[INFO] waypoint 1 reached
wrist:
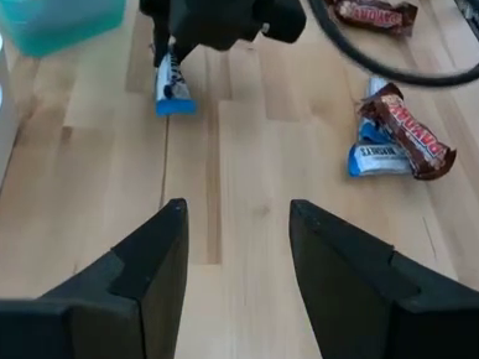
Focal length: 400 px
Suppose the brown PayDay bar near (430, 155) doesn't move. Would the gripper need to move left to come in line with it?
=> no
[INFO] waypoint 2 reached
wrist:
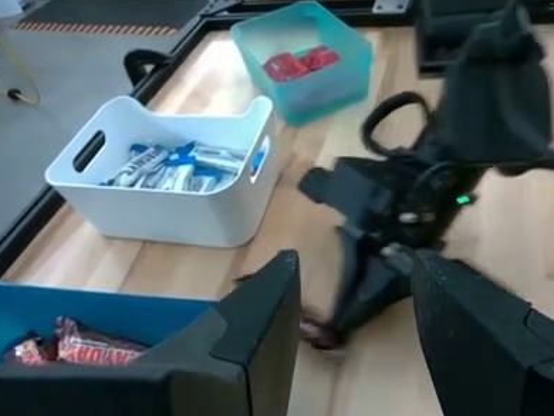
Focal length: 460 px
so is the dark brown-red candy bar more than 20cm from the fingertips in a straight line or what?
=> yes
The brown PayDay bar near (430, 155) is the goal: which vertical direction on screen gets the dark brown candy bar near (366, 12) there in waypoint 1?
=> down
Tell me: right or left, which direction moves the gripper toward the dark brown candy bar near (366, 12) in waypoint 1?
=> right
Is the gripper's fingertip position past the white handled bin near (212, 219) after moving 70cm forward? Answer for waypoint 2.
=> yes
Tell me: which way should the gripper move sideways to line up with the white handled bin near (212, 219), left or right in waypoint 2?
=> left
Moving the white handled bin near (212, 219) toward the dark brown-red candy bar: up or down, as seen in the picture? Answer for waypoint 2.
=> down
